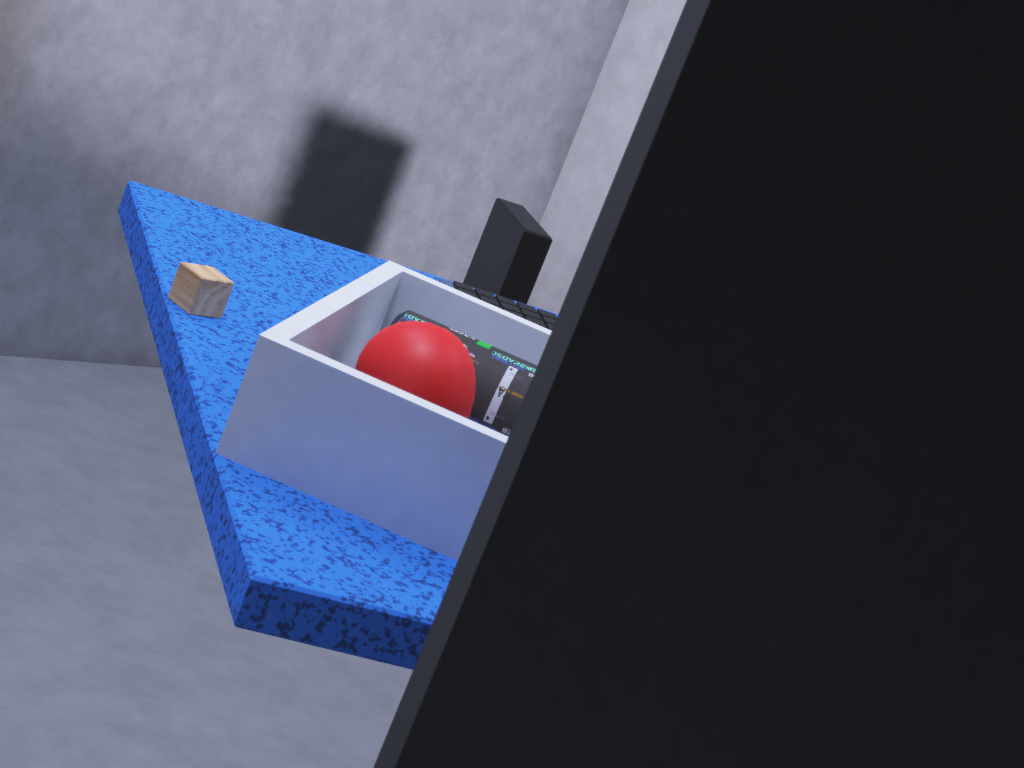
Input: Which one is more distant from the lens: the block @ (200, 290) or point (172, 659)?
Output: point (172, 659)
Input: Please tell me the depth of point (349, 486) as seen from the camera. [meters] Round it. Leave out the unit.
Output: 1.2
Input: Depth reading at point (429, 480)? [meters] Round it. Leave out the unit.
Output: 1.2
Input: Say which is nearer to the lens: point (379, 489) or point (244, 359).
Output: point (379, 489)
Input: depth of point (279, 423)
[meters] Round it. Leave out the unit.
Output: 1.2
